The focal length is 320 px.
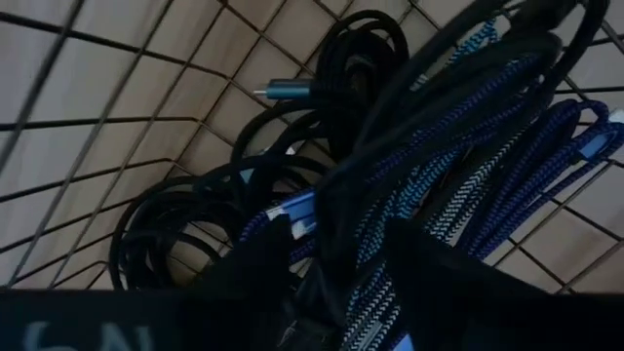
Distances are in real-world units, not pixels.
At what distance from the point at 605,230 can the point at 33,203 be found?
0.361m

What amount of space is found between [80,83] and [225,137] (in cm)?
7.8

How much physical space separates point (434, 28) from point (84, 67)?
0.182 metres

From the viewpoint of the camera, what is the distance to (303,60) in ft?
0.545

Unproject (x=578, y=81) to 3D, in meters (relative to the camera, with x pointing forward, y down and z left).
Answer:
(0.174, -0.054, -0.148)

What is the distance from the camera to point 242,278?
63mm

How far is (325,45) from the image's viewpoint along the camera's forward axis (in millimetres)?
158

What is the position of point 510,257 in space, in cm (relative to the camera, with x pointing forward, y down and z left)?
(21.5, 5.4, -13.5)

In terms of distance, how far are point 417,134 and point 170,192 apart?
0.486 feet

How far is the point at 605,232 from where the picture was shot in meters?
0.207

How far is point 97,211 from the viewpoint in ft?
0.625

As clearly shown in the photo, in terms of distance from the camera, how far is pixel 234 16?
157mm

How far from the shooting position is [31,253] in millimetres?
199

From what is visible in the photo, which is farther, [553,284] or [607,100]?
[553,284]

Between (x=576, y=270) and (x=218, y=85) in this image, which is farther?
(x=576, y=270)

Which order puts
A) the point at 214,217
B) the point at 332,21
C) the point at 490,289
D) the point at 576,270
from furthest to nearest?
the point at 576,270, the point at 214,217, the point at 332,21, the point at 490,289

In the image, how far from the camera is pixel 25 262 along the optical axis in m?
0.201
